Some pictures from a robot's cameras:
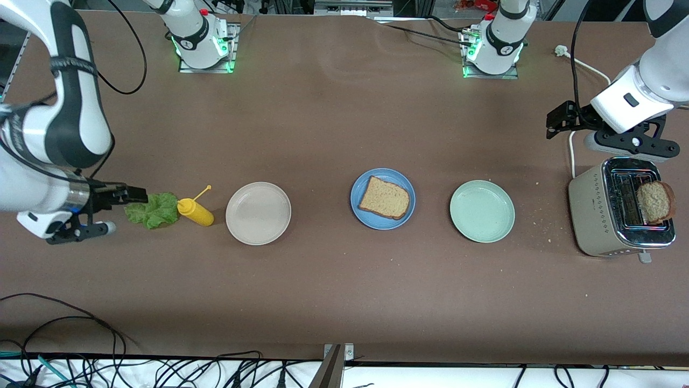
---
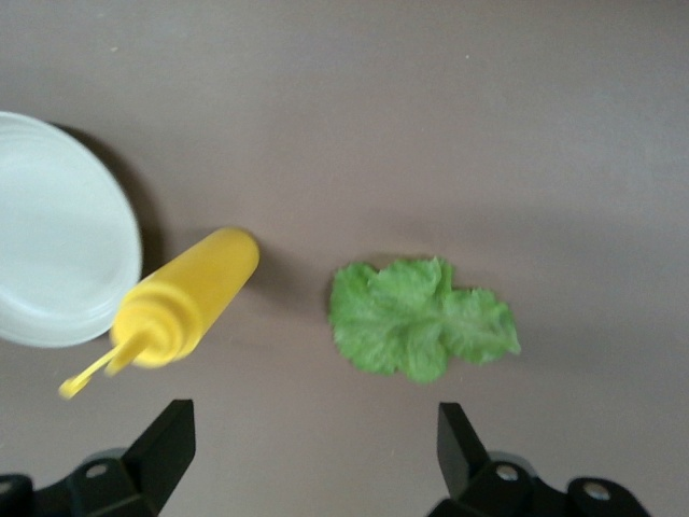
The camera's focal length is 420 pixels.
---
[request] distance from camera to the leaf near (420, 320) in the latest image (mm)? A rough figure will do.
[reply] 355 millimeters
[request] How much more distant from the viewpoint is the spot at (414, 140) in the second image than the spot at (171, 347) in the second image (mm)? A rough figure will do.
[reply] 103 millimeters
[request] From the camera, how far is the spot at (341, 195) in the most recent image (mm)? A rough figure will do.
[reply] 338 millimeters
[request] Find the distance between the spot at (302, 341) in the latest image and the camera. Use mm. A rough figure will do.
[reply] 381 millimeters
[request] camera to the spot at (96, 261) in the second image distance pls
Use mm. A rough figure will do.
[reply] 365 millimeters
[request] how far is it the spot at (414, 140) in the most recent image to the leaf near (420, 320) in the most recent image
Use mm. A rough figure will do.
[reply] 148 millimeters
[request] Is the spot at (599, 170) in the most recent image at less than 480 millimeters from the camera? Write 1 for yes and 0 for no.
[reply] 1
